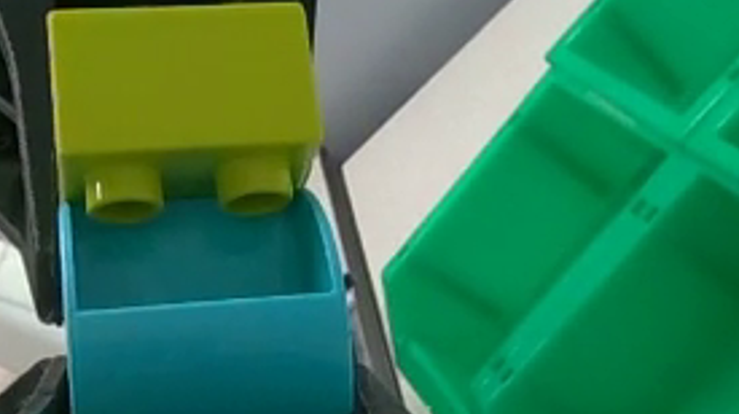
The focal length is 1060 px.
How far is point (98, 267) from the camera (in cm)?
13.2
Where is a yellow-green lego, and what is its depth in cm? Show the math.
Pixel: (184, 100)
Endpoints: (54, 118), (319, 104)
Apparent size = √((319 - 54)² + (118 - 104)²) = 265 px
Actual size ≈ 3.2 cm
Distance from the camera = focal length × actual size / apparent size = 1060 × 3.2 / 265 = 12.8 cm
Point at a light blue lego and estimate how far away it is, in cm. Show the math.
Pixel: (208, 315)
Endpoints: (72, 381), (353, 361)
Apparent size = √((353 - 72)² + (381 - 361)²) = 282 px
Actual size ≈ 3.3 cm
Distance from the camera = focal length × actual size / apparent size = 1060 × 3.3 / 282 = 12.4 cm
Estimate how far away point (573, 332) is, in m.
0.441
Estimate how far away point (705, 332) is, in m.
0.454
